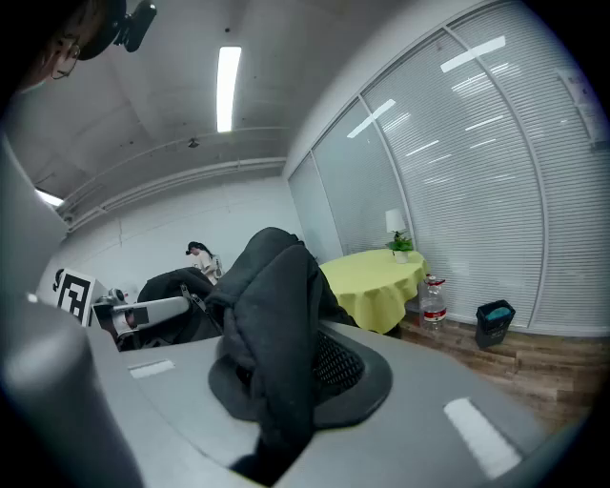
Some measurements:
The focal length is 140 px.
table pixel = x=376, y=275
